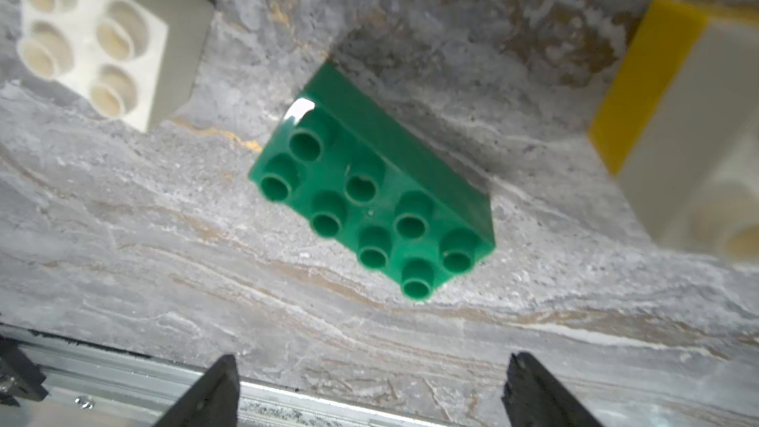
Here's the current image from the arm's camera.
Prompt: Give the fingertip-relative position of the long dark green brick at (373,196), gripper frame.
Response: 0 inches to the left, 2 inches up and 0 inches forward

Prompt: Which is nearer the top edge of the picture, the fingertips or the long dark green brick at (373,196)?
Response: the long dark green brick at (373,196)

